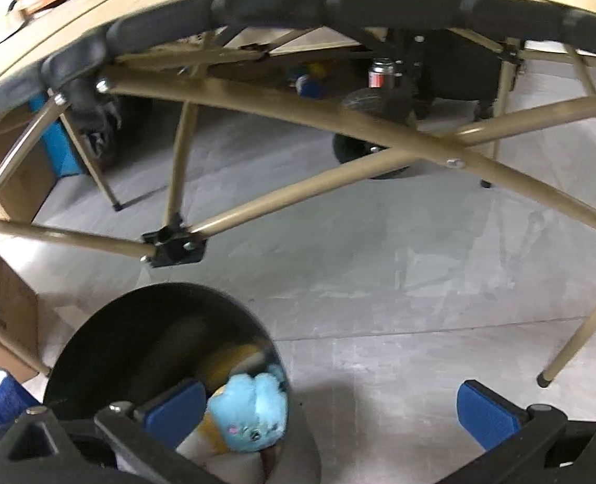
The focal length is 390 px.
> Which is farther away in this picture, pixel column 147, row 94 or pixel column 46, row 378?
pixel column 46, row 378
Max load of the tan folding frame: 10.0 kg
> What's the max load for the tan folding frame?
10.0 kg
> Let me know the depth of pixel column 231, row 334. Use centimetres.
35.0
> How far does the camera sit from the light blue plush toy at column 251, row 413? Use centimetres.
37.0
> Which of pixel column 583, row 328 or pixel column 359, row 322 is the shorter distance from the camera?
pixel column 583, row 328
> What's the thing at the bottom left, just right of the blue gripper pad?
It's a light blue plush toy with a little face.
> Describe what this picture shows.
A gripper with blue pads is over a black bin holding a light blue plush toy, with tan folding metal legs and a grey floor behind it.
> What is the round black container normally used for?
It's normally used for holding trash or storing loose items.
